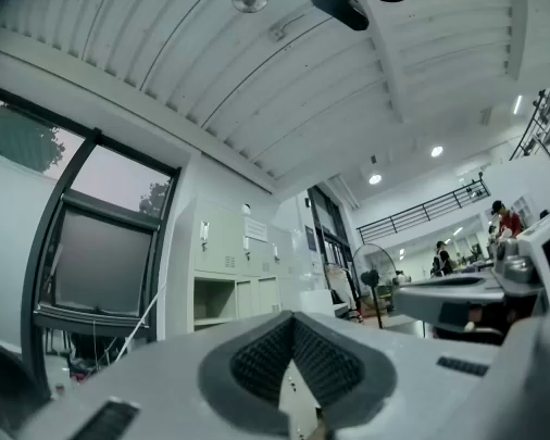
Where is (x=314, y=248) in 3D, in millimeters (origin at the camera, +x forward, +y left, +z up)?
(2794, -694, -498)

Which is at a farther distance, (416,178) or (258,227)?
(416,178)

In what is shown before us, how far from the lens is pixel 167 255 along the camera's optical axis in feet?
3.597

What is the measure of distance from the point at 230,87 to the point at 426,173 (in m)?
7.345

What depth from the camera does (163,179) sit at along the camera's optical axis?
5.078ft

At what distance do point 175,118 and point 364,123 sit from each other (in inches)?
77.88

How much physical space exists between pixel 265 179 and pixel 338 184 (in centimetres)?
413.4

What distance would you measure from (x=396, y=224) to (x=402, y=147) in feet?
9.301

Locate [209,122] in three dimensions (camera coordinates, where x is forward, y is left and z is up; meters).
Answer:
(1.529, 0.686, 1.000)

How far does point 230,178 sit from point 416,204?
6.480m

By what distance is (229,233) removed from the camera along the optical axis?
0.991m

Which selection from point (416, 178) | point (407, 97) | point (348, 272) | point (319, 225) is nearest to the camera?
point (407, 97)

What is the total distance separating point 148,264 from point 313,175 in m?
1.930

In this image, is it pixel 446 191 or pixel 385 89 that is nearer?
pixel 385 89

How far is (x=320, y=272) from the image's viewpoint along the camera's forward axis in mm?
2614

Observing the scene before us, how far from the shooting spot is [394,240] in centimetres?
518.1

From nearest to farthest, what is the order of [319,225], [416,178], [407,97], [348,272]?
1. [407,97]
2. [348,272]
3. [319,225]
4. [416,178]

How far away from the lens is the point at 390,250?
5180mm

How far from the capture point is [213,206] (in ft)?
3.192

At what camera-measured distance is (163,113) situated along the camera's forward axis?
127.0 centimetres

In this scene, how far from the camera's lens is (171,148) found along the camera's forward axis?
54.96 inches

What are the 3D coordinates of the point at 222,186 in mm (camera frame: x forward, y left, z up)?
(1713, 559, 357)

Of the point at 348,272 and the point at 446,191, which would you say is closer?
the point at 348,272
